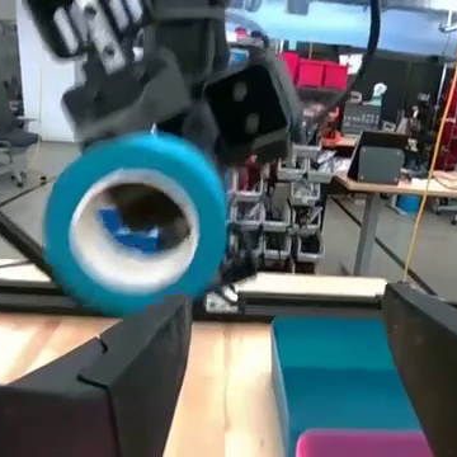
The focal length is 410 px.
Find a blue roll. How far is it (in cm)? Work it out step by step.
Position in the image: (119, 281)
Edges: (46, 244), (223, 200)
Apparent size = √((223 − 46)² + (244 − 200)²) = 182 px
True size ≈ 6.3 cm
Distance = focal length × true size ÷ apparent size = 410 × 6.3 ÷ 182 = 14.2 cm
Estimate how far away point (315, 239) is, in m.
2.329
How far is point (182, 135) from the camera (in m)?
0.221
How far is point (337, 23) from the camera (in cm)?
448.5
